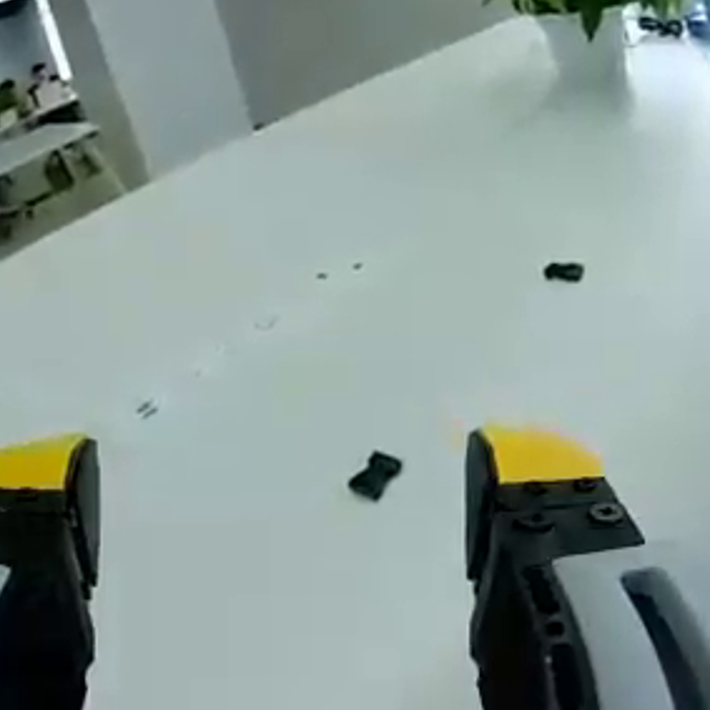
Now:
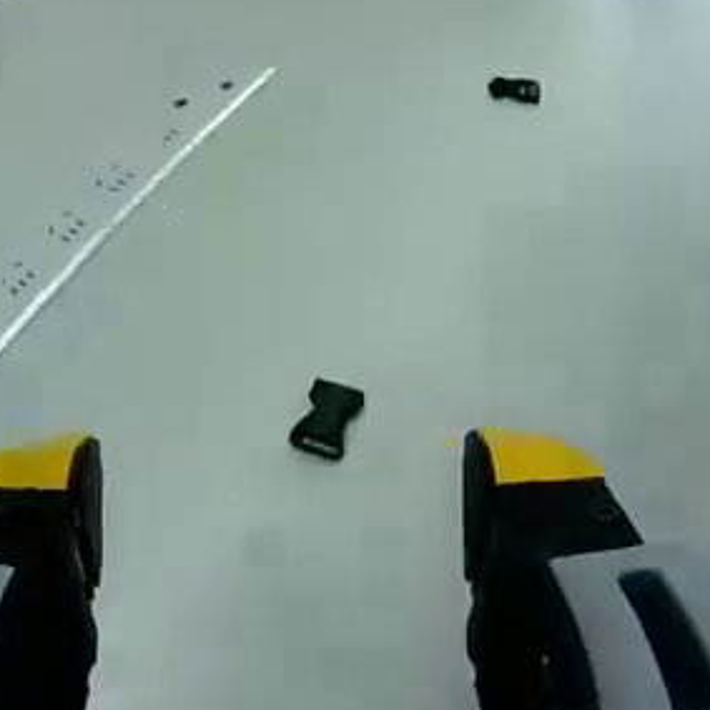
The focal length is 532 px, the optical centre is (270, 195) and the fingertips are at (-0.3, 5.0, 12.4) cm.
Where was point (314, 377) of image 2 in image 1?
[372, 450]
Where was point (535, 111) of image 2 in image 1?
[580, 287]
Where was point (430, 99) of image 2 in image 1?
[504, 273]
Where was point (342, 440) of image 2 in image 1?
[382, 491]
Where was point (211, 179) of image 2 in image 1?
[313, 333]
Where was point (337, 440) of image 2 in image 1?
[378, 490]
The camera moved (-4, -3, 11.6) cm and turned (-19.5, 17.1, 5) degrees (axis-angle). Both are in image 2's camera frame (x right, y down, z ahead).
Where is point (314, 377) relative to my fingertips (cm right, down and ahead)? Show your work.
Match in image 1: (372, 450)
Lens distortion: too large to triangulate
Estimated depth ≈ 20.3 cm
Right of the camera ≈ 1.8 cm
Down from the camera ≈ 7.2 cm
Offset = (right, down, depth) − fingertips = (1.8, 7.2, 20.3) − (-0.3, 5.0, 12.4) = (2.1, 2.2, 7.9) cm
Between the fingers? no
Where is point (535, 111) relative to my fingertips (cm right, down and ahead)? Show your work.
Match in image 1: (580, 287)
Lens distortion: too large to triangulate
Estimated depth ≈ 28.6 cm
Right of the camera ≈ 15.8 cm
Down from the camera ≈ -5.0 cm
Offset = (right, down, depth) − fingertips = (15.8, -5.0, 28.6) − (-0.3, 5.0, 12.4) = (16.1, -10.0, 16.2) cm
Between the fingers? no
